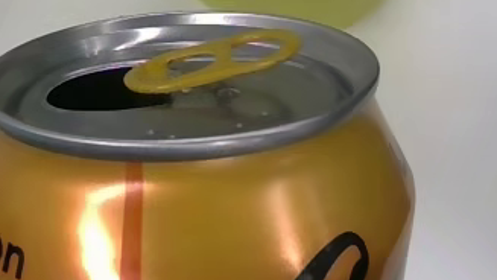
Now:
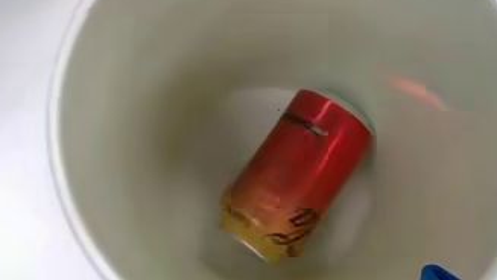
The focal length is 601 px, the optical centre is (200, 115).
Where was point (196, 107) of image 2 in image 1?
out of view
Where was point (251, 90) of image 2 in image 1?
out of view
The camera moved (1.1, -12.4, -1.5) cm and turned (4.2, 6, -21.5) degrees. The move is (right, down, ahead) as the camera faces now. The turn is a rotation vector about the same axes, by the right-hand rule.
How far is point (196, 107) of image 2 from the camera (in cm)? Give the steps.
In image 1: out of view, so can't triangulate
Estimated depth ≈ 45.9 cm
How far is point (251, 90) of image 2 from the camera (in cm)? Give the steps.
In image 1: out of view, so can't triangulate
Estimated depth ≈ 48.4 cm
